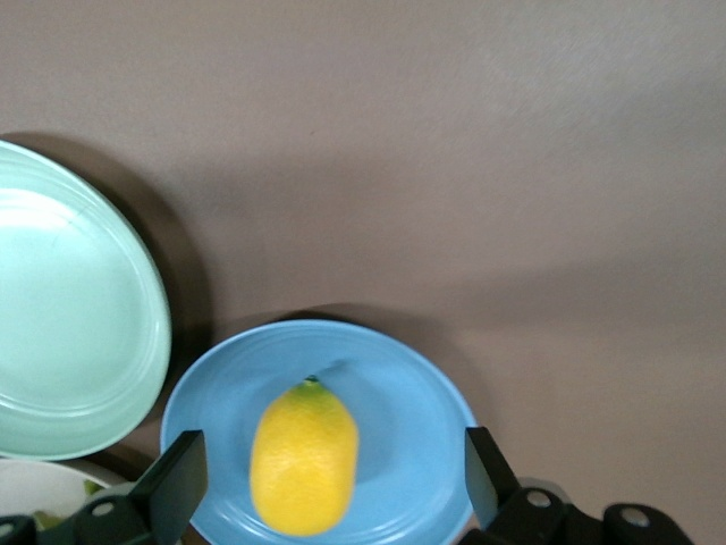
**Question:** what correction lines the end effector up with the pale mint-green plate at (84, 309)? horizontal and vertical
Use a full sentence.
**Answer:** To center the pale mint-green plate at (84, 309) on the tool axis, the gripper moves 16 cm to the left and 3 cm up.

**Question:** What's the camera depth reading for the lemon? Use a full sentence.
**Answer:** The camera sees the lemon at a depth of 23 cm.

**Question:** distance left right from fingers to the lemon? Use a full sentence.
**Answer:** The side offset from the fingertips to the lemon works out to 2 cm to the left.

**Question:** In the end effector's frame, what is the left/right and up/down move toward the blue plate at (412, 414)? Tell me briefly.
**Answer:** Go 4 cm to the right and 4 cm down.

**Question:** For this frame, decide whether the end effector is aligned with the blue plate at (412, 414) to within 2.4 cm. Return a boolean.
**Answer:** false

